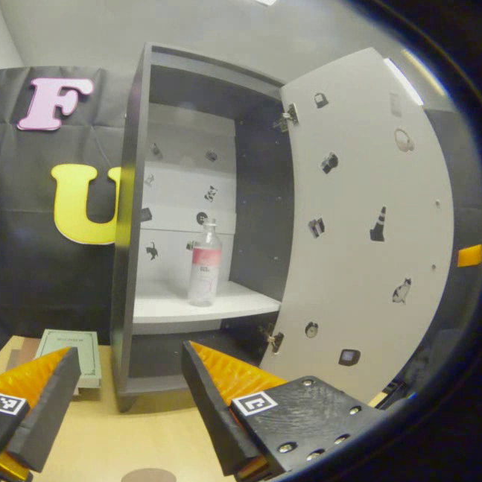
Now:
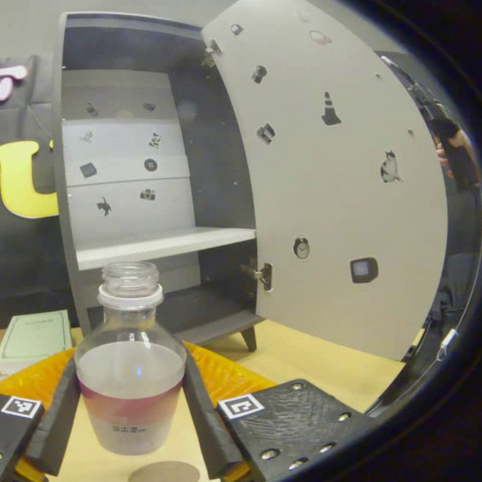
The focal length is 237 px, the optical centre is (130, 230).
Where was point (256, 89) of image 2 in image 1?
[322, 178]
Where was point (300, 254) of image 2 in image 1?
[309, 334]
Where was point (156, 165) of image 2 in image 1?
[207, 219]
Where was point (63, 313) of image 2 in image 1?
[93, 334]
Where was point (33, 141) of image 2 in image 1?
[93, 167]
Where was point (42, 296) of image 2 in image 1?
[73, 313]
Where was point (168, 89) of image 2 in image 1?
[232, 138]
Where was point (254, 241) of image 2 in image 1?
[276, 313]
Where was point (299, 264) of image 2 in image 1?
[305, 341]
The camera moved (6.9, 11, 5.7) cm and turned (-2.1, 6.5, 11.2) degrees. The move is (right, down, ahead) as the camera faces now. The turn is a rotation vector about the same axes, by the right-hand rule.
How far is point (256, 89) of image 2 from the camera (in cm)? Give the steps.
Match in image 1: (322, 178)
Lens distortion: too large to triangulate
Depth by eye ~ 33.7 cm
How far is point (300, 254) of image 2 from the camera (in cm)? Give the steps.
Match in image 1: (309, 334)
Lens distortion: too large to triangulate
Depth by eye ~ 33.1 cm
